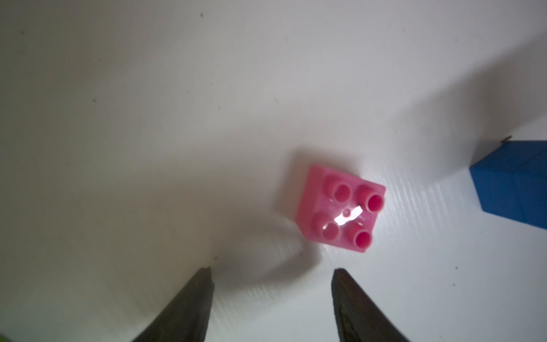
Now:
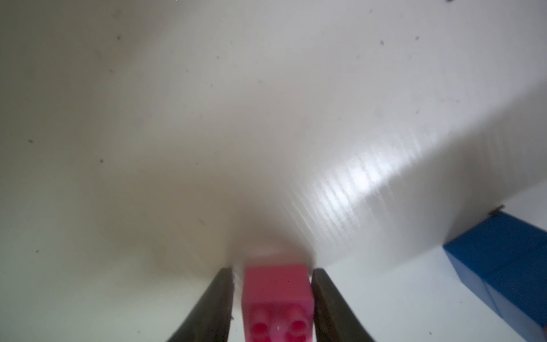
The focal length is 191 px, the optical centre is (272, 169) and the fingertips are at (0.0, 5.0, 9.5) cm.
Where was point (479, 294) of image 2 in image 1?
[501, 209]
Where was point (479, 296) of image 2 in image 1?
[501, 213]
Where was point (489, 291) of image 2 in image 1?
[517, 186]
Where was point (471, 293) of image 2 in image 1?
[492, 216]
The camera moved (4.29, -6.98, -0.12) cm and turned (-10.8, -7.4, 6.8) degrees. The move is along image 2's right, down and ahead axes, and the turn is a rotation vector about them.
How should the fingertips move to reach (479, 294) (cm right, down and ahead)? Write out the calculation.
Same point in image 1: (501, 209)
Lens distortion: small
Corrected for the turn = (501, 209) rotated by (10.8, 7.4, -6.8) degrees = (571, 143)
Disparity in y = 143 - 294 = -151 px
Pixels from centre = 143 - 169 = -26 px
Depth = (focal length * move down - pixels from centre * move ahead) / disparity = (191 * (-6.98) - (-26) * (-0.12)) / (-151) = (-1333.18 - 3.12) / (-151) = -1336.3 / (-151) = 8.8 cm
Right of the camera ≈ 9.6 cm
Down from the camera ≈ 5.4 cm
Offset = (right, down, depth) - fingertips = (9.6, 5.4, 8.8) - (0.0, 5.0, 9.5) = (9.6, 0.4, -0.7) cm
Between the fingers? no
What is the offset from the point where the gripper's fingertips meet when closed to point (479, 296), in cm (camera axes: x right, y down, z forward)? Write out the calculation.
Same point in image 1: (501, 213)
Lens distortion: small
Corrected for the turn = (501, 213) rotated by (10.8, 7.4, -6.8) degrees = (571, 147)
Disparity in y = 147 - 296 = -149 px
Pixels from centre = 147 - 169 = -22 px
Depth = (focal length * move down - pixels from centre * move ahead) / disparity = (191 * (-6.98) - (-22) * (-0.12)) / (-149) = (-1333.18 - 2.64) / (-149) = -1335.82 / (-149) = 9.0 cm
Right of the camera ≈ 9.8 cm
Down from the camera ≈ 5.6 cm
Offset = (right, down, depth) - fingertips = (9.8, 5.6, 9.0) - (0.0, 5.0, 9.5) = (9.8, 0.6, -0.5) cm
Between the fingers? no
